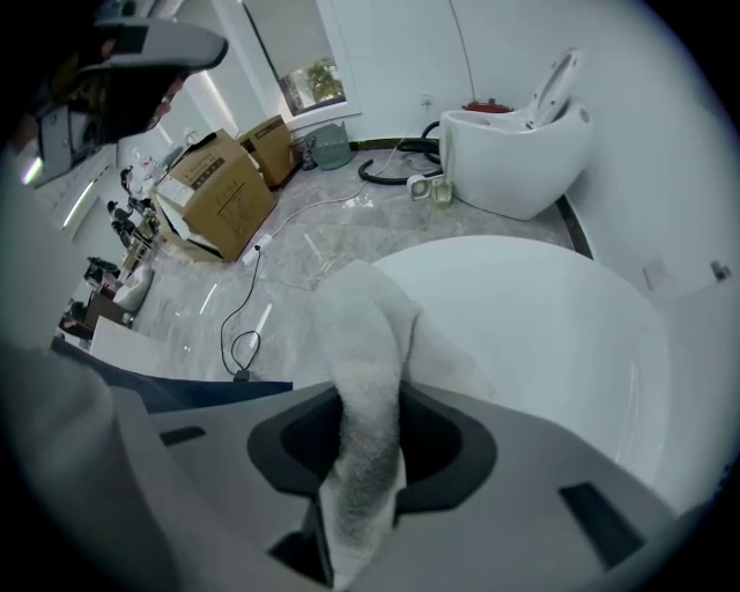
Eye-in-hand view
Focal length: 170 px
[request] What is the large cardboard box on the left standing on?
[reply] the grey tiled floor
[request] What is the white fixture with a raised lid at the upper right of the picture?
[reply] a toilet
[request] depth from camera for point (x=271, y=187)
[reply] 121.9 centimeters
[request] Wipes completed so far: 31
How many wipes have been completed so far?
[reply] 31 wipes
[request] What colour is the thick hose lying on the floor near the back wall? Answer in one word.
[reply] black
